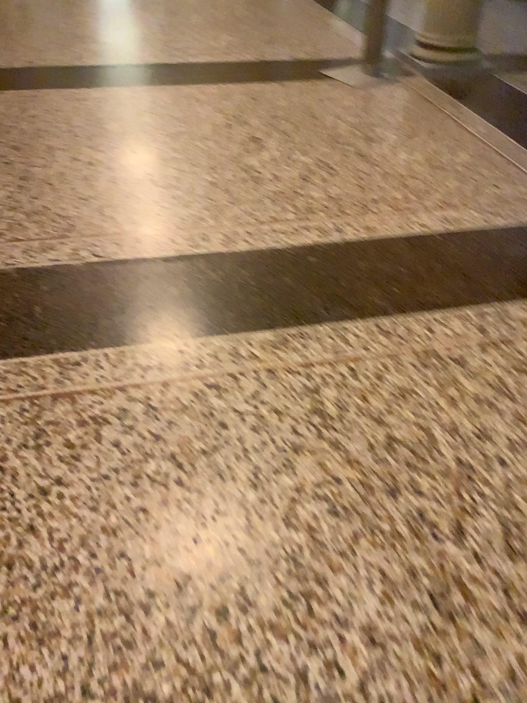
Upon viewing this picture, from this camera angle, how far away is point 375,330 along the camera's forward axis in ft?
6.81

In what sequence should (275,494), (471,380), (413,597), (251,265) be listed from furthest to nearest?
1. (251,265)
2. (471,380)
3. (275,494)
4. (413,597)

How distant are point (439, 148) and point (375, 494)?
2.57 m

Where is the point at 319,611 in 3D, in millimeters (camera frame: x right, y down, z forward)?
(114, 532, 1276)

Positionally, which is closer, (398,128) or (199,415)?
(199,415)

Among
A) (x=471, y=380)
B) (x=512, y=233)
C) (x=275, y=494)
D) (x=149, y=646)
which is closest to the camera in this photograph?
(x=149, y=646)

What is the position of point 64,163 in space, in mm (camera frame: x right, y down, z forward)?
(-984, -930, 3091)

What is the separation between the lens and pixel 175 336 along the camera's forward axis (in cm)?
199

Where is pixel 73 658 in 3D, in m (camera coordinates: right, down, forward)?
(-0.36, 0.58, 1.18)

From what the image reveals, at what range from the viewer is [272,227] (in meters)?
2.62

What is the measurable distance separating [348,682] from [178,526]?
0.49 metres

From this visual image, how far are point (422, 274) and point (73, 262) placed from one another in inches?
51.7

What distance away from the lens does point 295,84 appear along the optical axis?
14.6ft

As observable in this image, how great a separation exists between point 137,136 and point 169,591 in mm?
2766

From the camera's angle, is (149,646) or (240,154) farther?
(240,154)

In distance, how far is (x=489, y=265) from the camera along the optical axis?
2.45 metres

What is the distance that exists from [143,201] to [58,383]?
1.24 m

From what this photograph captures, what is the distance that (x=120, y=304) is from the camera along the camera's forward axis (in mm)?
2123

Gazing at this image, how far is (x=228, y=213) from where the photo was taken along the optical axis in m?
2.72

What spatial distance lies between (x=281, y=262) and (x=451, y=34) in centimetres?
298

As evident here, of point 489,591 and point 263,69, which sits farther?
point 263,69

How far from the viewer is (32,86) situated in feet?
13.7

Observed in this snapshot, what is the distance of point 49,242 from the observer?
8.02ft
